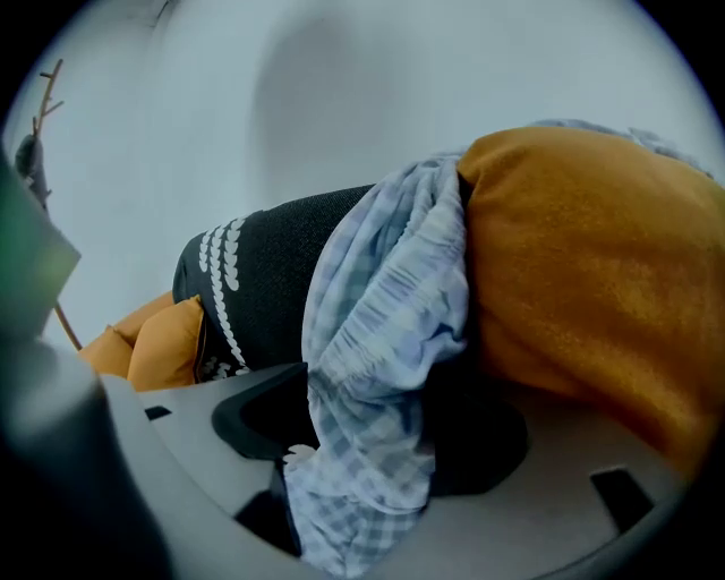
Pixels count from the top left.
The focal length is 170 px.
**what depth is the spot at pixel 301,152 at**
I'd estimate 6.3 inches.

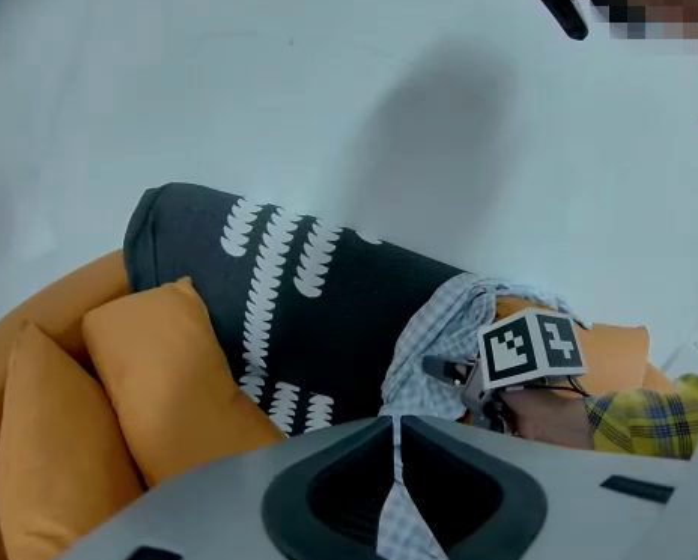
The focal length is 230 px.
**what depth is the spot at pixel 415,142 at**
I'd estimate 12.2 inches.

